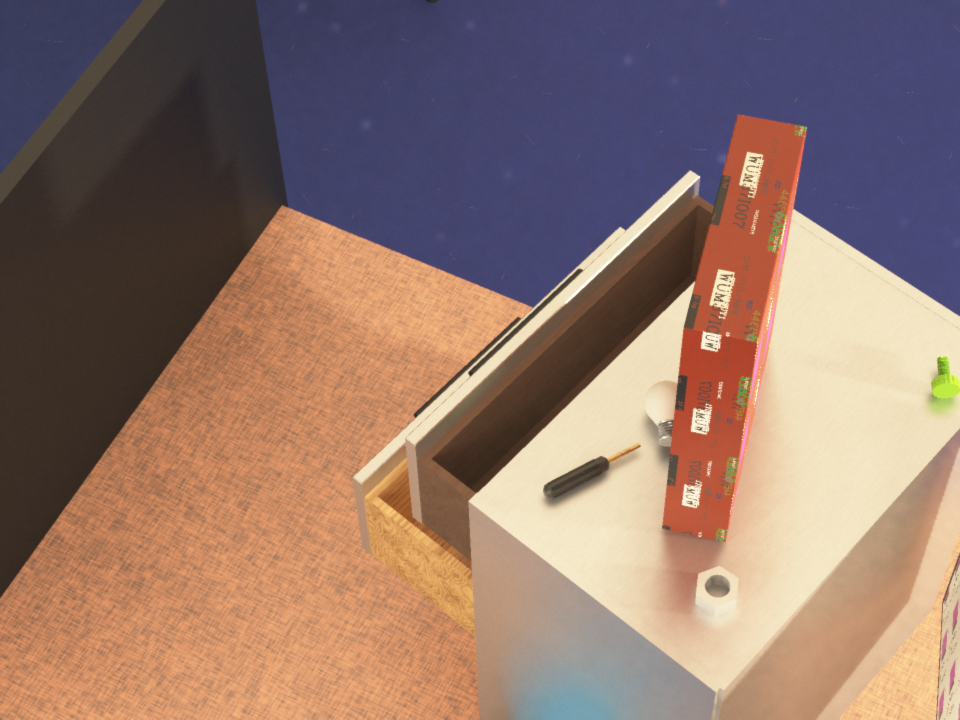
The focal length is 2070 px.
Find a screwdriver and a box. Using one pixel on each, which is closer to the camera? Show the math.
Screwdriver: at (582, 474), depth: about 171.4 cm
Box: at (731, 325), depth: about 145.8 cm
Depths: 145.8 < 171.4
Answer: box
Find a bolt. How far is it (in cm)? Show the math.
Location: (945, 380)
Edge pixels: (945, 356), (945, 397)
Size in pixels = 397 - 356 = 41 px
Real size: about 3.6 cm
Depth = focal length * real size / size in pixels = 2070 * 3.6 / 41 = 181.8 cm
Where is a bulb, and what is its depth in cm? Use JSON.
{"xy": [662, 408], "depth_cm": 172.8}
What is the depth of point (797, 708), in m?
1.901
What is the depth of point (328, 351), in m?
2.371
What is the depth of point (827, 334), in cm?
180.4
